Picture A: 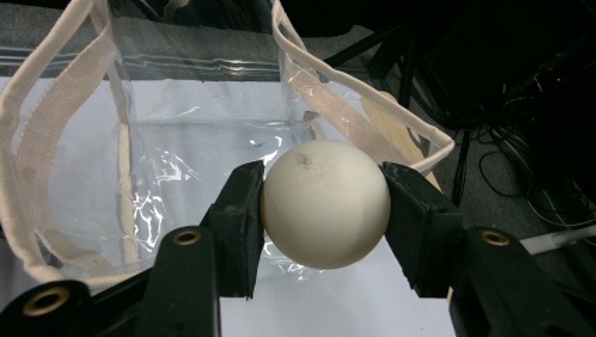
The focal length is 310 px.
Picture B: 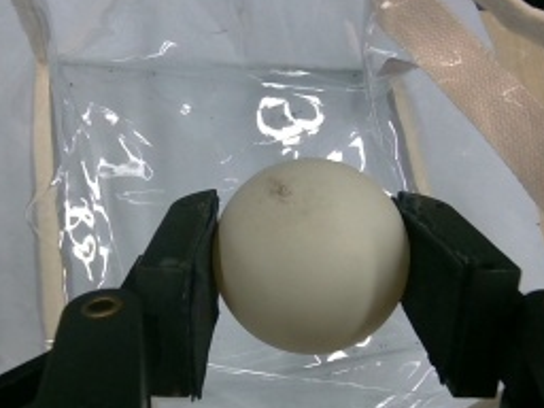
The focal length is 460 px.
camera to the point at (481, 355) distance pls 0.07 meters.
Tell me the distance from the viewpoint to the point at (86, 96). Close to 0.28 meters.
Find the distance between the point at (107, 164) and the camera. Close to 0.28 meters.
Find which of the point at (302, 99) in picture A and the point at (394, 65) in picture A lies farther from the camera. That's the point at (394, 65) in picture A.
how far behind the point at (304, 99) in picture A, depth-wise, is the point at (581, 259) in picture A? 1.03 meters more distance.
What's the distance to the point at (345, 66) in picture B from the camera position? About 0.34 meters.
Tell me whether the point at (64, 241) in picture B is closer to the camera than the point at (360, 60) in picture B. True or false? True
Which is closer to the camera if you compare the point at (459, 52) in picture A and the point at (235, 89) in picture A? The point at (235, 89) in picture A is in front.
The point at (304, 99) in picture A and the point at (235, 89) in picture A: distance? Around 0.17 meters, point to point.
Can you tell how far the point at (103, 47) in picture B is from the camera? 0.30 meters or so.
